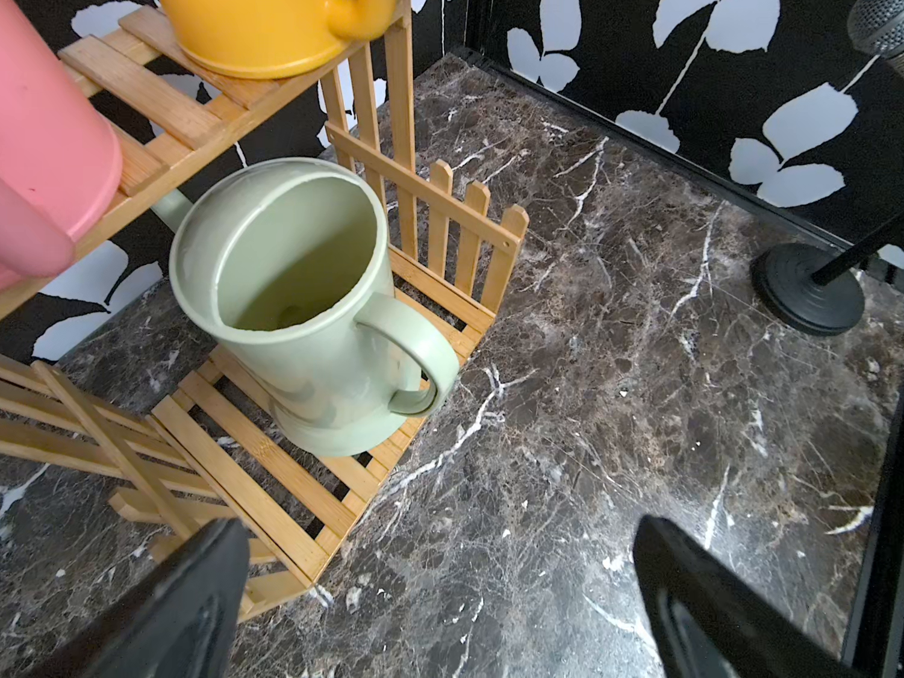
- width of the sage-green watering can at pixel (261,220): 8.9 cm
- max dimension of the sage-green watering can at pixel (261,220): 22.6 cm
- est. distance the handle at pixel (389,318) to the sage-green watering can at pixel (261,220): 8.3 cm
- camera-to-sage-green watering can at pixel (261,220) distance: 21.2 cm
